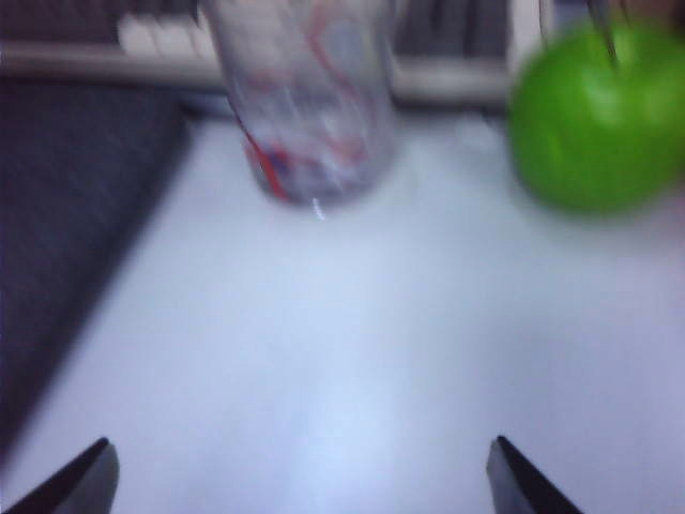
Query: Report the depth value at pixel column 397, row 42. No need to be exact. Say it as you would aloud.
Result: eleven inches
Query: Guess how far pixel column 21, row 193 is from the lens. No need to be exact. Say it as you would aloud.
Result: nine inches
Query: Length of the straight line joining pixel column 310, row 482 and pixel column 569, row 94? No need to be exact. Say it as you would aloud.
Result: seven inches
